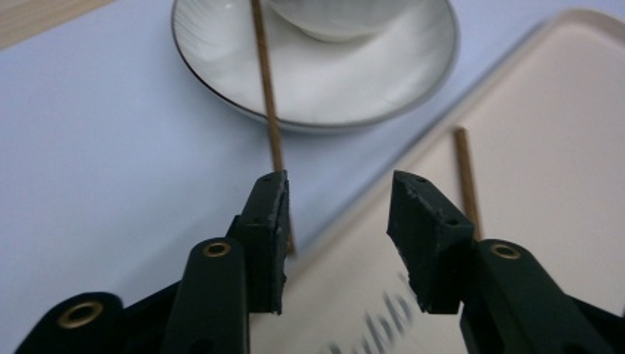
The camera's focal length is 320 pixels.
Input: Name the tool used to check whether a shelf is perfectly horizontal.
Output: A spirit level
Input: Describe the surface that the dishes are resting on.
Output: A plain, pale bluish-white surface
Input: If I drew a straight line from the saucer located at <214, 59> to the tray chopstick located at <465, 177>, how long would it be?
Output: 6.8 in.
Input: What's the camera depth reading for the tray chopstick located at <465, 177>?
Output: 7.3 in.
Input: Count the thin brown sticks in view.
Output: Two
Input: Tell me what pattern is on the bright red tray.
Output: The tray isn't bright red; it's a pale beige with some grey lettering.
